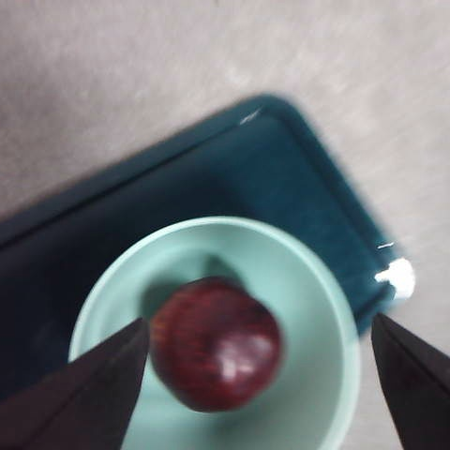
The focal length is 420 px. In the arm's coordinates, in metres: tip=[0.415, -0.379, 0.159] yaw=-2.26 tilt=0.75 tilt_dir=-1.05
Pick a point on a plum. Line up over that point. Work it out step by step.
Plum: at (216, 342)
Spot straight below the gripper: (220, 342)
Error right in the image ≈ -0.002 m
Error up in the image ≈ 0.001 m
Image right, in the arm's axes = (cos(yaw), sin(yaw)) = (cos(-2.26), sin(-2.26)) = (-0.636, -0.772)
Image up, in the arm's axes = (-sin(yaw), cos(yaw)) = (0.772, -0.636)
Move = error right × image right + error up × image up = -0.002 × (-0.636, -0.772) + 0.001 × (0.772, -0.636) = (0.002, 0.001) m
Target = tip + move = (0.415, -0.379) + (0.002, 0.001) = (0.417, -0.378) m
Distance to move = √(0.002² + 0.001²) = 0.002 m
Lined up to begin with (within 0.02 m)? 0.002 < 0.02, so yes
